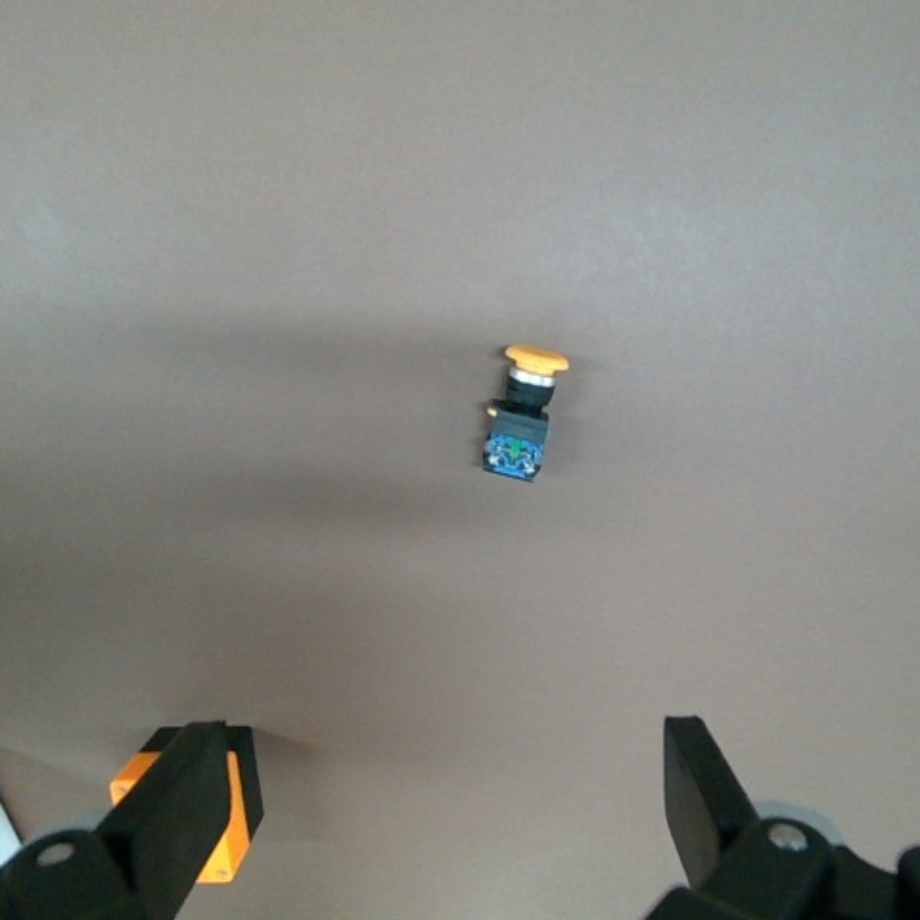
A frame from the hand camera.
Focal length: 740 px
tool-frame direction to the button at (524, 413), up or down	Up.
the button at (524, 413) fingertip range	0.31 m.
